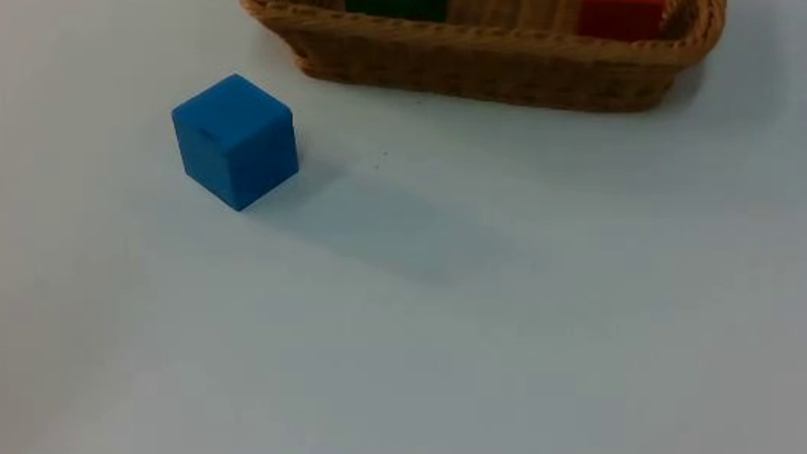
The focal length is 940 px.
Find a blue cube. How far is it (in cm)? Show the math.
Position in the image: (233, 130)
Endpoints: (205, 92), (270, 189)
Size in the image = sqrt((270 - 205)^2 + (189 - 92)^2) = 117 px
Physical size ≈ 6.7 cm
Depth = focal length * physical size / size in the image = 940 * 6.7 / 117 = 53.8 cm
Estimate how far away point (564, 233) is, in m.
0.533
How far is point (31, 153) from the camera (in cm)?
58.8
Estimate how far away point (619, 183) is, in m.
0.558
